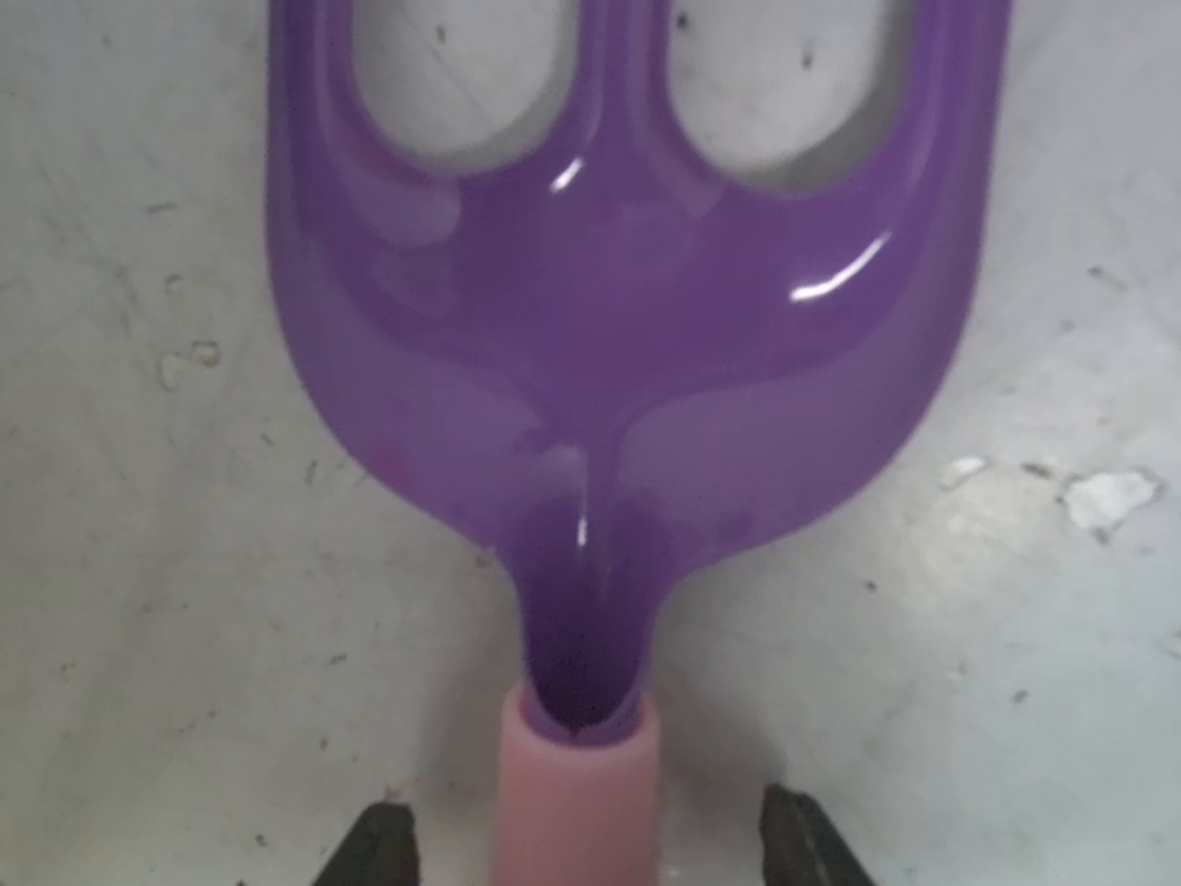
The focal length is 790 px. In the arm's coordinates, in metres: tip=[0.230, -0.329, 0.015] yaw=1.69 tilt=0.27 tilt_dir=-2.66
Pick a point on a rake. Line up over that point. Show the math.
Rake: at (607, 310)
Where the gripper would land: (568, 829)
Gap right in the image ~ 0.004 m
Gap up in the image ~ 0.059 m
Image right, in the arm's axes = (cos(yaw), sin(yaw)) = (cos(1.69), sin(1.69)) = (-0.119, 0.993)
Image up, in the arm's axes = (-sin(yaw), cos(yaw)) = (-0.993, -0.119)
Move = gap right * image right + gap up * image up = 0.004 * (-0.119, 0.993) + 0.059 * (-0.993, -0.119) = (-0.059, -0.003) m
New position = tip + move = (0.230, -0.329) + (-0.059, -0.003) = (0.171, -0.332) m
Distance to move = sqrt((-0.059)**2 + (-0.003)**2) = 0.059 m
Lined up already (within 0.02 m)? 0.059 >= 0.02, so no
